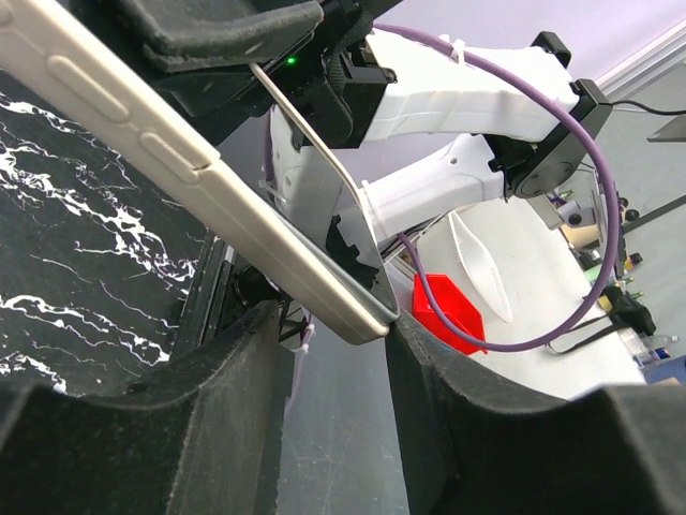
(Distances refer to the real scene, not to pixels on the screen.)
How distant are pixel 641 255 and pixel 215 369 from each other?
297.8 centimetres

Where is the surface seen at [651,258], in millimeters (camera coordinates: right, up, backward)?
(1829, 17, -2399)

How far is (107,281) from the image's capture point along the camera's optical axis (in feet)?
1.340

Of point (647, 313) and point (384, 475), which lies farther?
point (647, 313)

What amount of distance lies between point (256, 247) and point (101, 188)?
45.0 cm

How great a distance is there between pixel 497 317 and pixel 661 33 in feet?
2.351

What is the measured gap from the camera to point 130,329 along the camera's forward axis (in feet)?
1.315

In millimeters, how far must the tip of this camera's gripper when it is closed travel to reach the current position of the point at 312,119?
143

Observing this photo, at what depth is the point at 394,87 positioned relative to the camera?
26.5 centimetres

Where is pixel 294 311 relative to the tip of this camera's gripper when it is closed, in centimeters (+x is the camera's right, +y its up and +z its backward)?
(-5.5, -5.2, -43.5)

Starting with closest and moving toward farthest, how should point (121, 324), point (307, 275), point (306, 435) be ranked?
point (307, 275) → point (121, 324) → point (306, 435)

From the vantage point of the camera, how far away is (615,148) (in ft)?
9.323

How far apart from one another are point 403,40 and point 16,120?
39.5cm

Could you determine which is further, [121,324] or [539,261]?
[539,261]

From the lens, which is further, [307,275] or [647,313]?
[647,313]

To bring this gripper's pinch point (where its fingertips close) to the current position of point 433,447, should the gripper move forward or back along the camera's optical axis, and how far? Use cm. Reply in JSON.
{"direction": "back", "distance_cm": 7.0}

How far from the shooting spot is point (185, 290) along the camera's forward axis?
0.474 meters

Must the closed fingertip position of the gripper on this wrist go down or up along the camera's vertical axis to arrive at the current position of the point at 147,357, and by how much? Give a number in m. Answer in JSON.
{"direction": "down", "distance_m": 0.075}

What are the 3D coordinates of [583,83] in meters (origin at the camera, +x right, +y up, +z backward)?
(0.199, 0.142, -0.331)

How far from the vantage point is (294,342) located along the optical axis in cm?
55.8

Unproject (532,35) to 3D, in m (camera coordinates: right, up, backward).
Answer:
(0.278, 0.317, -0.586)

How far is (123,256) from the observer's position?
1.430 feet

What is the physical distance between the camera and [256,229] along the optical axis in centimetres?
8.2

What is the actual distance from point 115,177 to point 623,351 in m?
2.335

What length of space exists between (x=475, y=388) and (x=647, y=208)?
10.252ft

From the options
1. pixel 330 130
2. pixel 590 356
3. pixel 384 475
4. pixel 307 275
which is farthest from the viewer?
pixel 590 356

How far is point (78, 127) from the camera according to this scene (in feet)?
1.561
